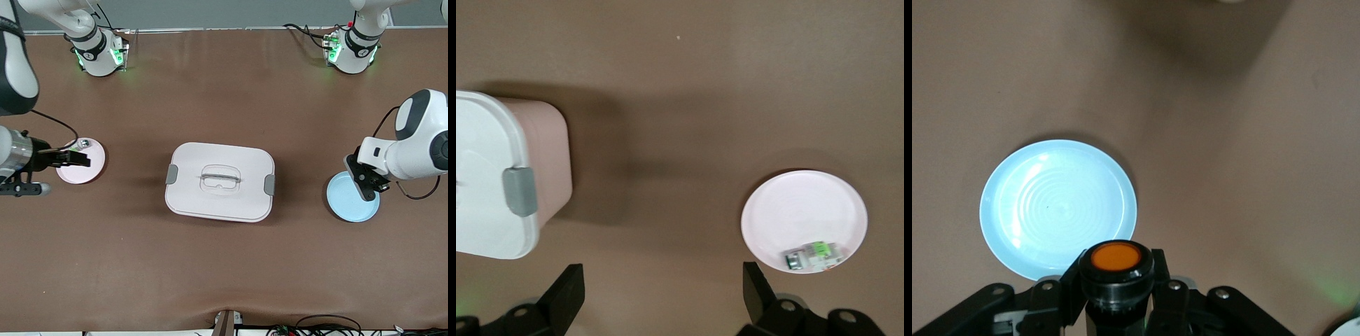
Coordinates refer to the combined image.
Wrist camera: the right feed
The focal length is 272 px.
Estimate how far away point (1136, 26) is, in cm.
32.0
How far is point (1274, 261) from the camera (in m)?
0.436
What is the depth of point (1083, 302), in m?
0.132
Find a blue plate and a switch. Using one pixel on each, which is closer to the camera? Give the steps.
Blue plate: at (1038, 210), depth ≈ 33.6 cm
Switch: at (1115, 260), depth ≈ 12.6 cm
Compare the depths: 12.6 < 33.6
Closer to the camera: switch
